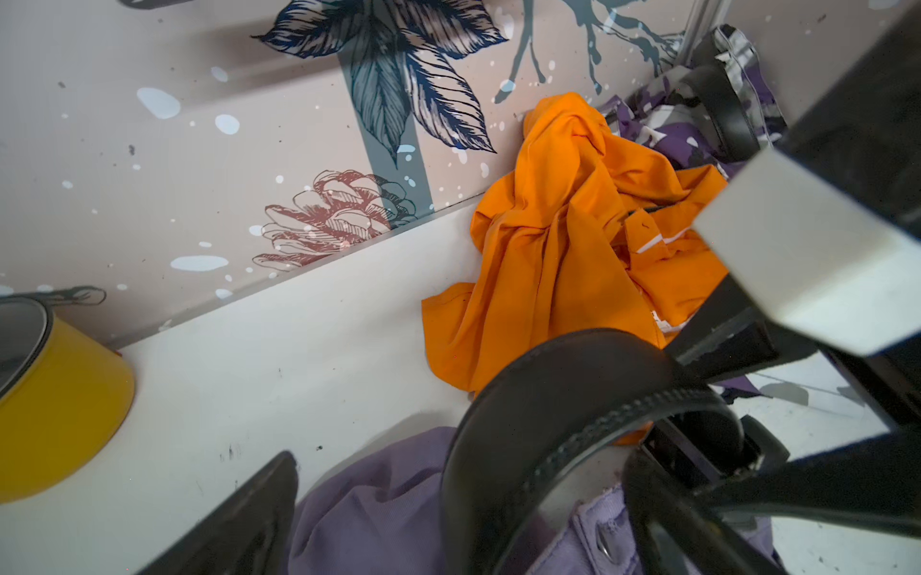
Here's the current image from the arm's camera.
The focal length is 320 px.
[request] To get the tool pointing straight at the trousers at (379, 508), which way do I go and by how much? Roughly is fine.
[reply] Left 2 inches / down 7 inches
